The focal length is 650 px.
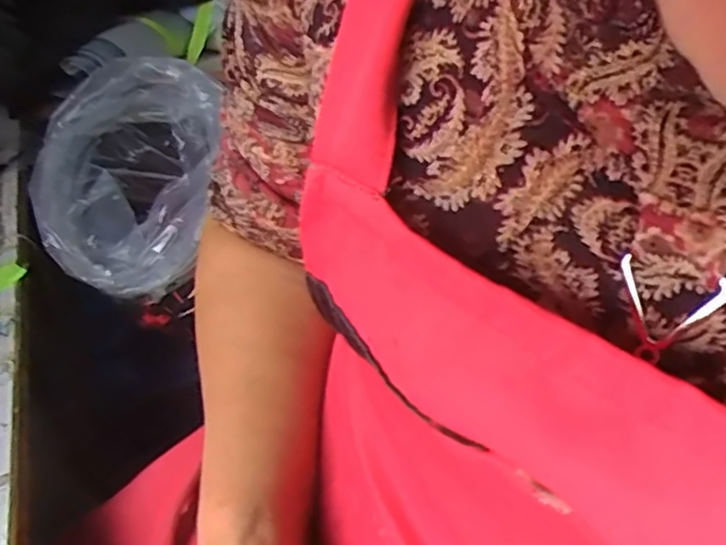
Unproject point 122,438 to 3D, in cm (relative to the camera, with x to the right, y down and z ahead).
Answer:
(-26.9, 18.5, 72.5)

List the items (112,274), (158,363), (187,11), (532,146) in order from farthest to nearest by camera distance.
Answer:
(187,11)
(158,363)
(112,274)
(532,146)

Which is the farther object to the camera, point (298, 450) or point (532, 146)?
point (298, 450)

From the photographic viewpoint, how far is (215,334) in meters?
0.322

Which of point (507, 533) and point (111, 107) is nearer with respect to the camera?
point (507, 533)

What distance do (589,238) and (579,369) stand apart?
0.045 m

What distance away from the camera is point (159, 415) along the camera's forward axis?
2.463 feet

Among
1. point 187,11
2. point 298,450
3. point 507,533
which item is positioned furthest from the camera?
point 187,11

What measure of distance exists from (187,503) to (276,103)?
25.3cm

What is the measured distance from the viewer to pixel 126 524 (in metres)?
0.418

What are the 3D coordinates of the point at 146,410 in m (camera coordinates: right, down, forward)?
(-0.247, 0.157, 0.739)

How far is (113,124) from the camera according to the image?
2.496 feet

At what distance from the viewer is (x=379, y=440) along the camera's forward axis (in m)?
0.257

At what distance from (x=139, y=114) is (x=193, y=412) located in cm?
36.3

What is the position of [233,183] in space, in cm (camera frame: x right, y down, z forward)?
(-6.7, -4.6, 33.8)

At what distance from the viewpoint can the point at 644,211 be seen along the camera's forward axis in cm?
15.4

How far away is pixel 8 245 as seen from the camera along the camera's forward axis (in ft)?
2.202

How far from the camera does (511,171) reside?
0.176m

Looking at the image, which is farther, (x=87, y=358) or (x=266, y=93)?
(x=87, y=358)

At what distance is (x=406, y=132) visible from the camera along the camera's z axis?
18.5 centimetres

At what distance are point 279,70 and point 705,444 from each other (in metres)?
0.196

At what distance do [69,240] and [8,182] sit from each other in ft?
0.667
